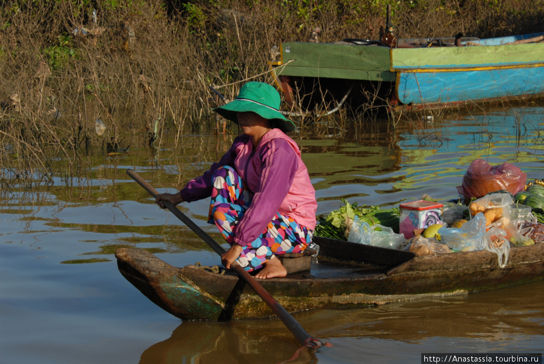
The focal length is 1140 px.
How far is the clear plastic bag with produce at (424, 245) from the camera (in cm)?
680.5
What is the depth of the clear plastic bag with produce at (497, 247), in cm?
682.0
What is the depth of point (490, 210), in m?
7.531
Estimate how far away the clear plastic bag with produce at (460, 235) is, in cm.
689.8
